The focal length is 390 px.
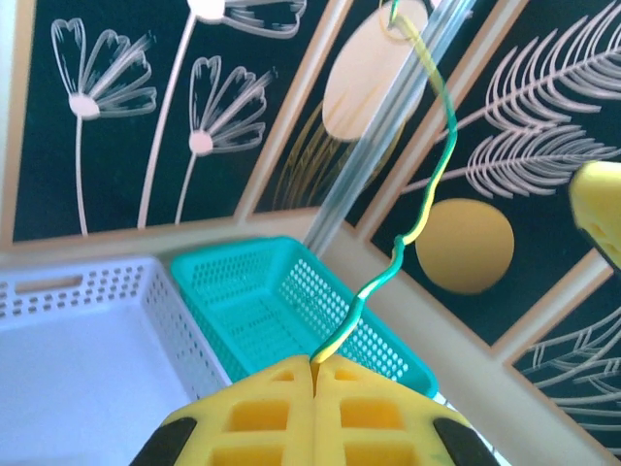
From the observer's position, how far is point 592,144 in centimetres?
56.9

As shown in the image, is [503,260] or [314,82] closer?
[314,82]

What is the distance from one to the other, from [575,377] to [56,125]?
0.797 meters

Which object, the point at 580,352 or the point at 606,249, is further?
the point at 580,352

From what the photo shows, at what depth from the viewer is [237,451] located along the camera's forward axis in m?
0.059

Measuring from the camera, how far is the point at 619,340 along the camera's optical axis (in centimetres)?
58.0

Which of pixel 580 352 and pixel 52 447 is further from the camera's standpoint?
pixel 580 352

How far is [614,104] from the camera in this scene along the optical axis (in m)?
0.547

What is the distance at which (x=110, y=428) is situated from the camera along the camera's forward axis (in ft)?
1.336

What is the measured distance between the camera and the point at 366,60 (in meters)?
0.612

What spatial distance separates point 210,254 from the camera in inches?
21.69

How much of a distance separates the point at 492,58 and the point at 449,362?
21.75 inches

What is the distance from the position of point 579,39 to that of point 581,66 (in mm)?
39

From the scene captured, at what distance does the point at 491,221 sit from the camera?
670mm

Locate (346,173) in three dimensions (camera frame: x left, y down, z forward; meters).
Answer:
(-0.080, -0.129, 0.800)

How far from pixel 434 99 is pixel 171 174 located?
0.487m

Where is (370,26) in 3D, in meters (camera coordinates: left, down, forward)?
(-0.091, -0.309, 0.566)
